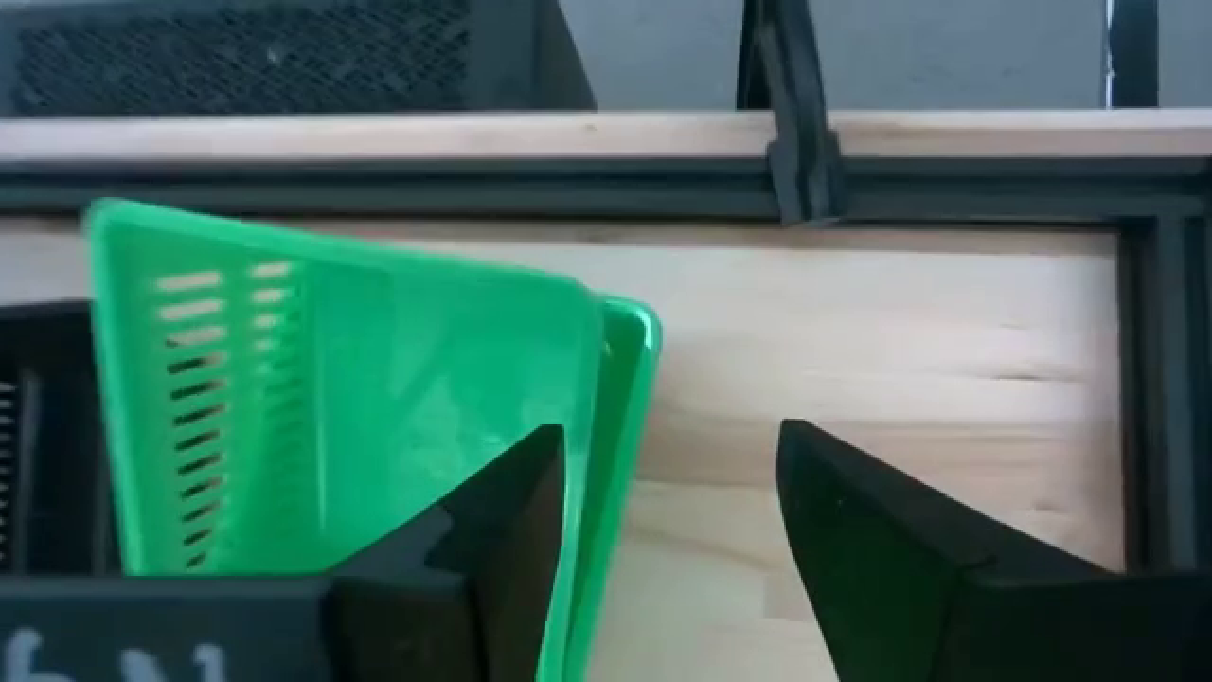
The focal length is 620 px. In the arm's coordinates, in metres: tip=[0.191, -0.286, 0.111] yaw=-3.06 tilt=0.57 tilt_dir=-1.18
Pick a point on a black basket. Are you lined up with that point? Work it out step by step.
Black basket: pixel (57, 508)
Where the gripper would land: (703, 450)
Gap right in the picture ≈ -0.277 m
Gap up in the picture ≈ -0.026 m
Picture right, in the arm's axes = (cos(yaw), sin(yaw)) = (cos(-3.06), sin(-3.06)) = (-0.997, -0.082)
Picture up, in the arm's axes = (-sin(yaw), cos(yaw)) = (0.082, -0.997)
Move = gap right × picture right + gap up × picture up = -0.277 × (-0.997, -0.082) + (-0.026) × (0.082, -0.997) = (0.274, 0.049) m
New position = tip + move = (0.191, -0.286) + (0.274, 0.049) = (0.465, -0.237) m
Length of the move = √(0.274² + 0.049²) = 0.278 m
Lined up (within 0.02 m)? 0.278 ≥ 0.02, so no
